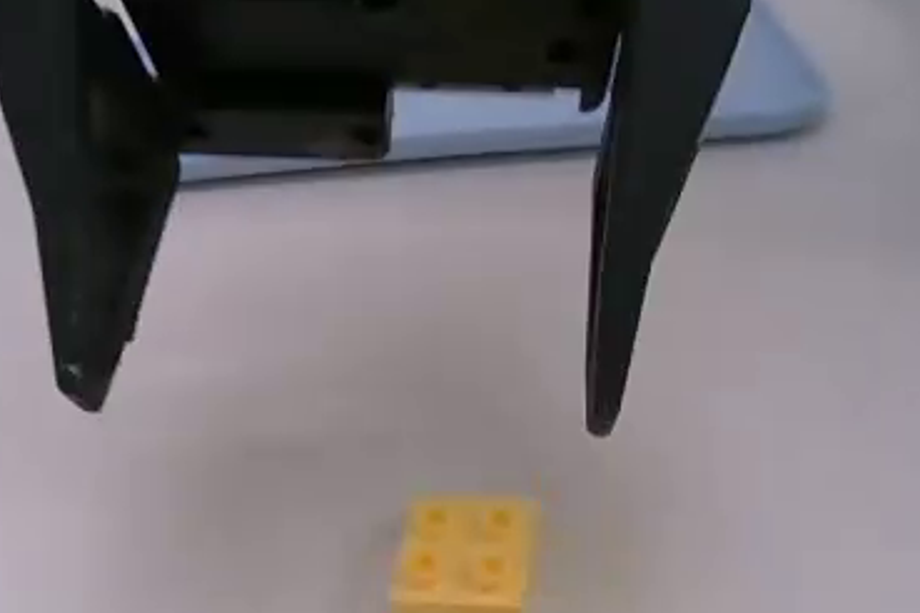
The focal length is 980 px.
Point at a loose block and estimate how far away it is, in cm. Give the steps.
Pixel: (464, 576)
Edges: (396, 569), (530, 578)
Size in the image = √((530 - 396)² + (578 - 569)²) = 134 px
Actual size ≈ 3.2 cm
Depth = focal length × actual size / size in the image = 980 × 3.2 / 134 = 23.4 cm
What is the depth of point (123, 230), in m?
0.199
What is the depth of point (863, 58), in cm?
51.9
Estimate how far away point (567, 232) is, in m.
0.398
